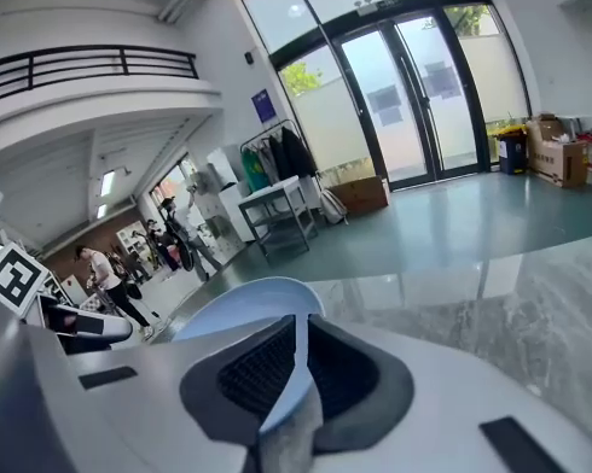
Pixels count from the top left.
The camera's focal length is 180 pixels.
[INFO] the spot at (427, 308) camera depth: 0.20 m
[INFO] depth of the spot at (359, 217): 2.13 m
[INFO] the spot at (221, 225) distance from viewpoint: 3.18 m
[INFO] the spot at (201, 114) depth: 2.31 m
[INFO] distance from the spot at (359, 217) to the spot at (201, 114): 2.81 m
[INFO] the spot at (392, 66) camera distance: 1.59 m
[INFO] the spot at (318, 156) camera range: 2.60 m
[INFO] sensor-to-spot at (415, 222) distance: 1.55 m
